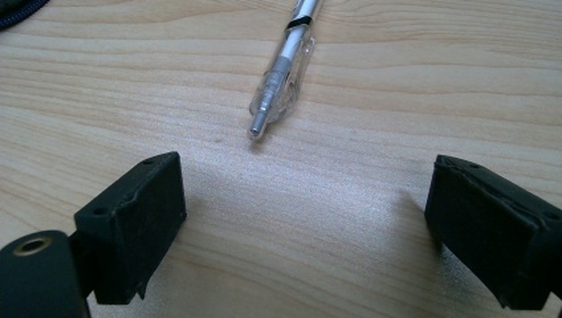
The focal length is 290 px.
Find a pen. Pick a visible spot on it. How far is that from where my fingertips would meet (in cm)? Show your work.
Where the fingertips would meet: at (303, 181), depth ≈ 11.2 cm
Pen: at (276, 96), depth ≈ 11.0 cm
Ahead = object depth − fingertip depth = 11.0 − 11.2 = -0.2 cm
Right of the fingertips ≈ -1.0 cm
Down from the fingertips ≈ -3.3 cm
Straight-line distance = √(ahead² + right² + down²) = √((-0.2)² + (-1.0)² + (-3.3)²) = 3.5 cm
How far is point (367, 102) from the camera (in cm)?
12.0
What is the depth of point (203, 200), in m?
0.101
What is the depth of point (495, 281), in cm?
6.5
